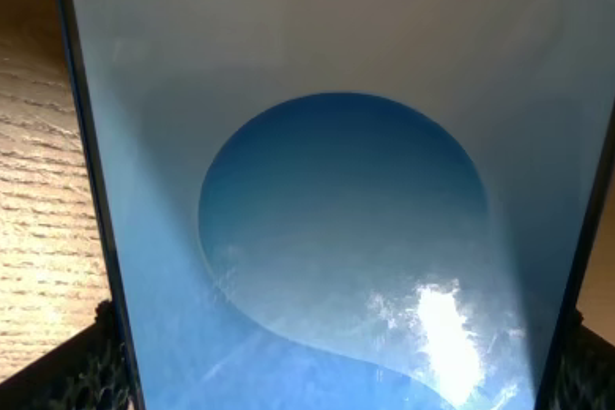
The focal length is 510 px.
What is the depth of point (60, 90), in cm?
11.0
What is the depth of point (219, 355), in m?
0.09
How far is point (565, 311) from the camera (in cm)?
8.4
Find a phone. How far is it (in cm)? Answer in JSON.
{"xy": [355, 51], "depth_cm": 7.0}
